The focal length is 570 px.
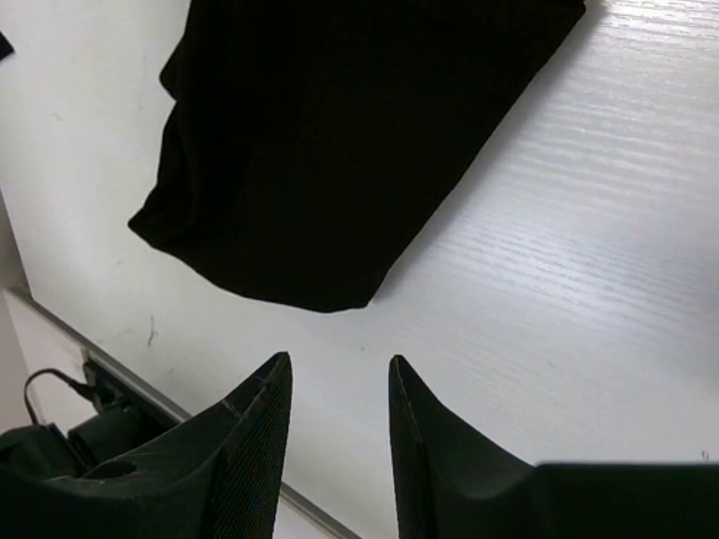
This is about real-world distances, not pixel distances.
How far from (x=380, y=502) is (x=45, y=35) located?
0.423m

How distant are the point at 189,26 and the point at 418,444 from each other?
274 millimetres

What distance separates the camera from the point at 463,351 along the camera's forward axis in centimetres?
28.1

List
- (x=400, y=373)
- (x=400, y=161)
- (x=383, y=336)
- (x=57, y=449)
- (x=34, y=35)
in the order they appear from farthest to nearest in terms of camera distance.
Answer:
(x=57, y=449) → (x=34, y=35) → (x=383, y=336) → (x=400, y=161) → (x=400, y=373)

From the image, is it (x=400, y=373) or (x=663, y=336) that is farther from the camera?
(x=663, y=336)

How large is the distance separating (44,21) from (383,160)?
0.331 meters

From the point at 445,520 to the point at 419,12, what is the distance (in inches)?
8.16

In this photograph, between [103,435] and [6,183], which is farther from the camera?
[6,183]

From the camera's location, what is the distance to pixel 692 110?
7.26 inches

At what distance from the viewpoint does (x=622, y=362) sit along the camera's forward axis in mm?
229

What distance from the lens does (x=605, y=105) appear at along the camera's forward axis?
201 mm

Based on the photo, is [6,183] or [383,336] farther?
[6,183]

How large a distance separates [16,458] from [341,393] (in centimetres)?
31.2

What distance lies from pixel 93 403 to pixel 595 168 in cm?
59.6

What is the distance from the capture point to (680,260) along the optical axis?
20.2cm

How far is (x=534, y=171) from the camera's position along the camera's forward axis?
0.226 metres

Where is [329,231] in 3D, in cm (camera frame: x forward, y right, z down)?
(29.5, -1.5, -2.0)

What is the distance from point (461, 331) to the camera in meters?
0.277

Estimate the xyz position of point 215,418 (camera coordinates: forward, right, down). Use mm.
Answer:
(99, -25, 26)

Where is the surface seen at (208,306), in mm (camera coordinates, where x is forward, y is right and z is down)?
(422, -113, 28)

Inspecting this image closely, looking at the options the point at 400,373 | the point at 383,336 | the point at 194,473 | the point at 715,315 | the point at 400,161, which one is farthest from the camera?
the point at 383,336

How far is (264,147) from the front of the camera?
299 millimetres

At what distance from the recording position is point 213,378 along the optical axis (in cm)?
46.0
